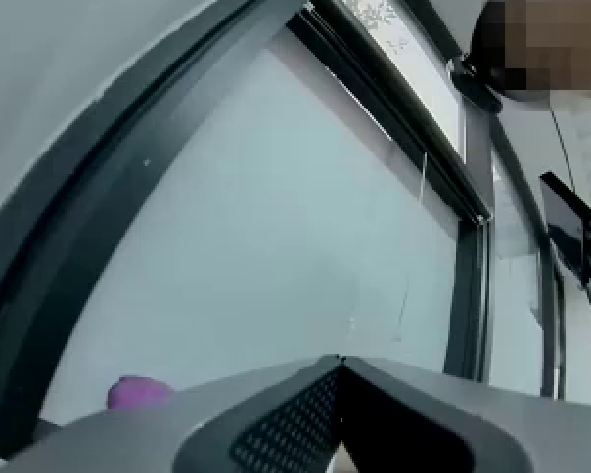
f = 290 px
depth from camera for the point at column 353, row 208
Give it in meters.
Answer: 0.575 m.
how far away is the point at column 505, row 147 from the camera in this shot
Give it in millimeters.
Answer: 1550 mm.
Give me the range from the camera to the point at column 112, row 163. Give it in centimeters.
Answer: 26.2 cm.
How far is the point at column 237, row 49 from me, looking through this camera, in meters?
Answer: 0.356 m.
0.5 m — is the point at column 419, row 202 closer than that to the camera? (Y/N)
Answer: N.
